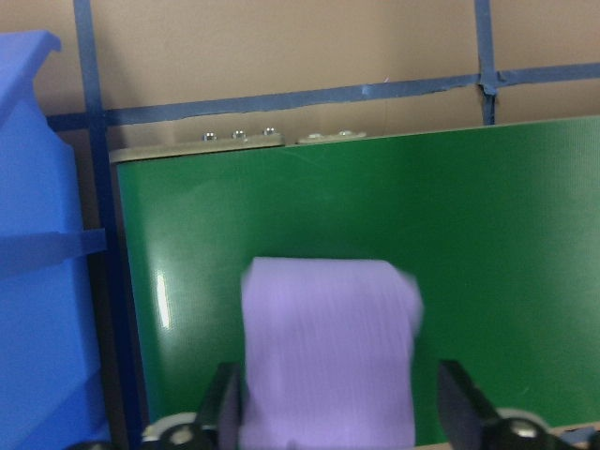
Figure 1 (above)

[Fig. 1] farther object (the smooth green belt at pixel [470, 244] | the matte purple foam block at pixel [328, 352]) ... The smooth green belt
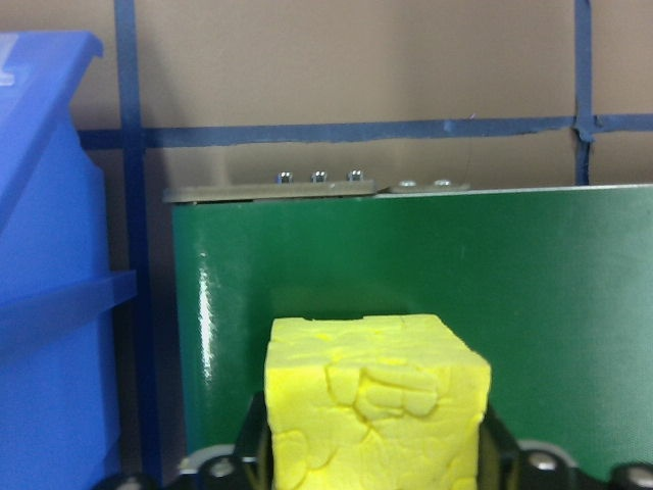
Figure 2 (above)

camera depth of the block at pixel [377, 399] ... 12 centimeters
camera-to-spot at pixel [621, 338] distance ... 19 centimeters
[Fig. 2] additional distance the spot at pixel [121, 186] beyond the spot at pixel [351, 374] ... 12 centimeters
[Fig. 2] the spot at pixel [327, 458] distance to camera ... 12 centimeters
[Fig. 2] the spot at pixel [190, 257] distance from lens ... 17 centimeters
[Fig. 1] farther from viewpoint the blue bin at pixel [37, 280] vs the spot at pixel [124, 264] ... The spot at pixel [124, 264]
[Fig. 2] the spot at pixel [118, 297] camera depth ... 22 centimeters
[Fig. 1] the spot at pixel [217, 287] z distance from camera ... 19 centimeters
